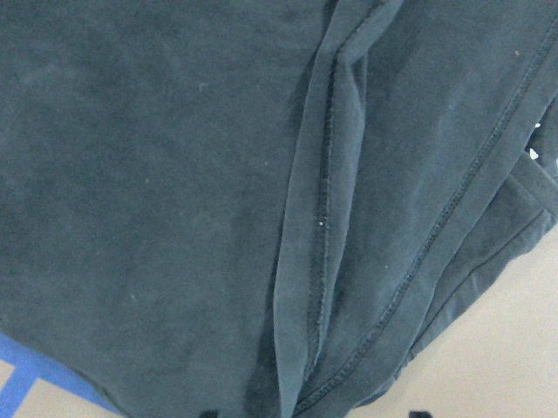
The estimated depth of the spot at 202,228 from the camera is 177 millimeters.
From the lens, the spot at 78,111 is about 165 millimeters away.
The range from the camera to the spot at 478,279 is 212 millimeters.
